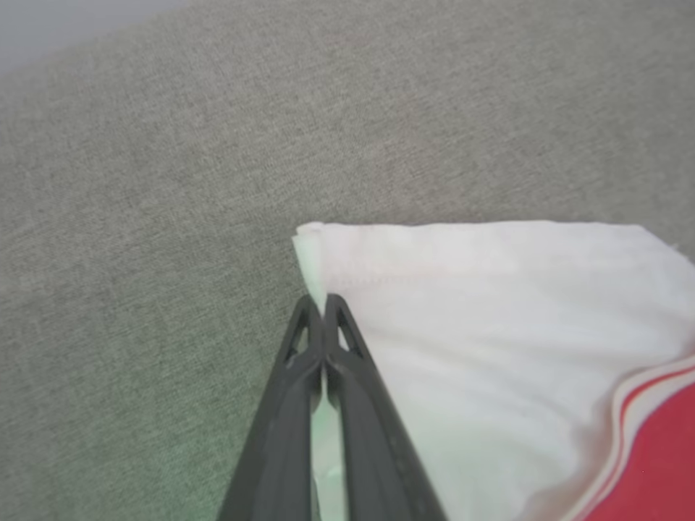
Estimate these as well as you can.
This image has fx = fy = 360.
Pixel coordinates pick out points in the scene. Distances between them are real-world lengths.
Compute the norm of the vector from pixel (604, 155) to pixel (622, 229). Measured in 3D, the distance from pixel (604, 155) to pixel (622, 229) is 3.5 centimetres.
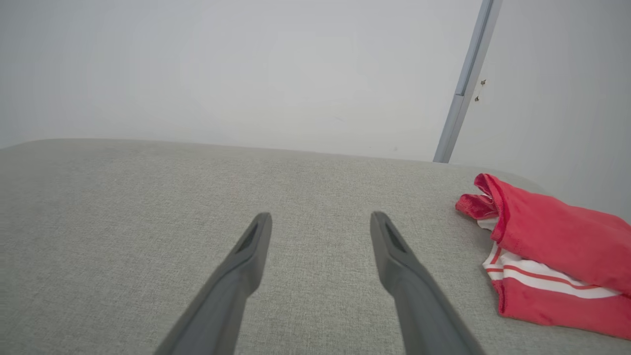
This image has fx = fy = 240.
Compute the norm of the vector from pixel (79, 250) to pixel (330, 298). Measured in 3D, the distance from pixel (79, 250) to pixel (330, 298) is 25.0 centimetres.
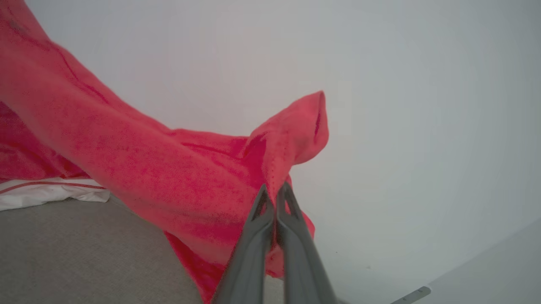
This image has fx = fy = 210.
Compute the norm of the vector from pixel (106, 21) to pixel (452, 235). Measured in 3D, the distance from pixel (106, 21) to pixel (452, 235) is 62.2 centimetres.
